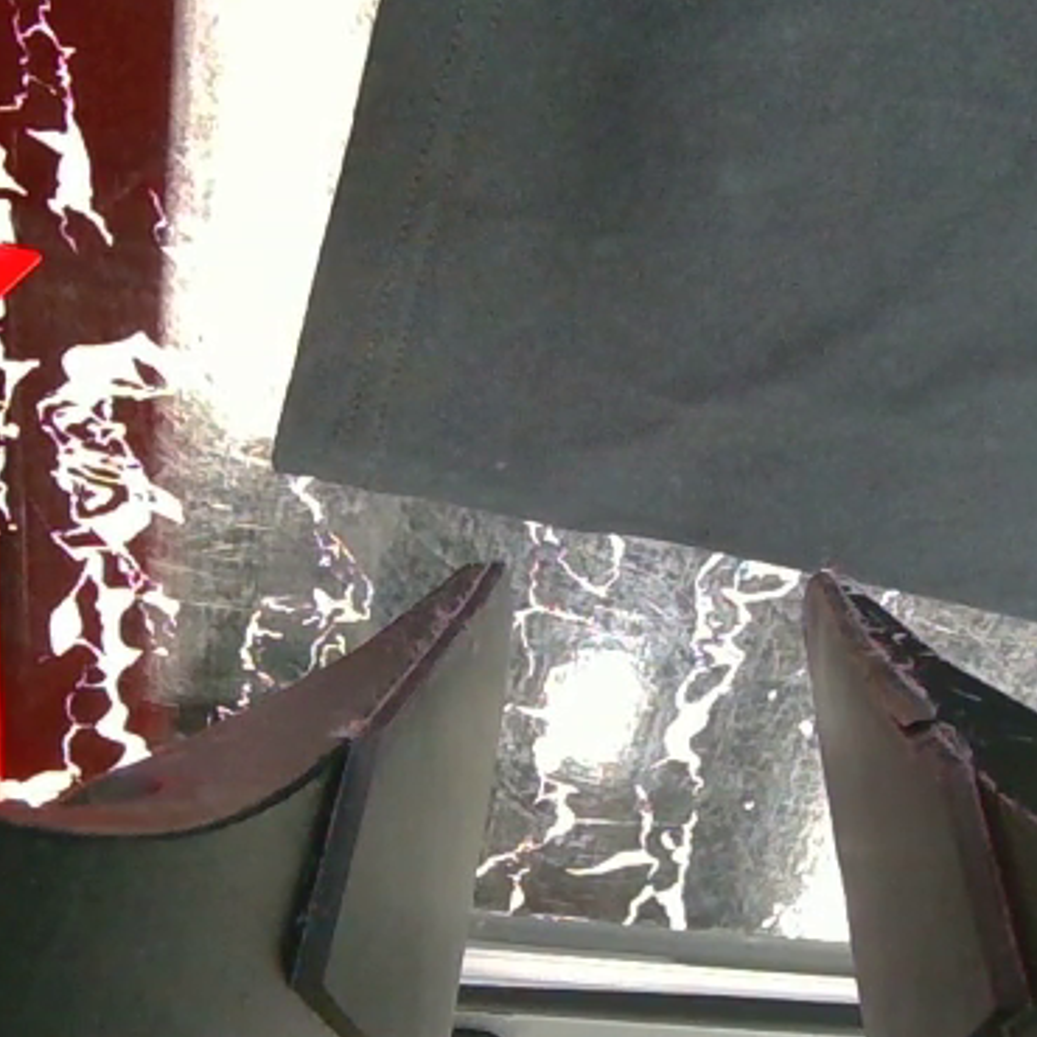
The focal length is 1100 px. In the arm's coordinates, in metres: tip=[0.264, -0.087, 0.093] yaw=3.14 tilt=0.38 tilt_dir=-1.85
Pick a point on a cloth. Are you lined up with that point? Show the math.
Cloth: at (999, 191)
Where the gripper would land: (618, 352)
Offset right in the image ≈ 0.074 m
Offset up in the image ≈ 0.032 m
Image right, in the arm's axes = (cos(yaw), sin(yaw)) = (cos(3.14), sin(3.14)) = (-1.000, 0.002)
Image up, in the arm's axes = (-sin(yaw), cos(yaw)) = (-0.002, -1.000)
Move = offset right × image right + offset up × image up = 0.074 × (-1.000, 0.002) + 0.032 × (-0.002, -1.000) = (-0.074, -0.032) m
New position = tip + move = (0.264, -0.087) + (-0.074, -0.032) = (0.190, -0.119) m
Distance to move = √((-0.074)² + (-0.032)²) = 0.081 m
Lined up (within 0.02 m)? 0.081 ≥ 0.02, so no
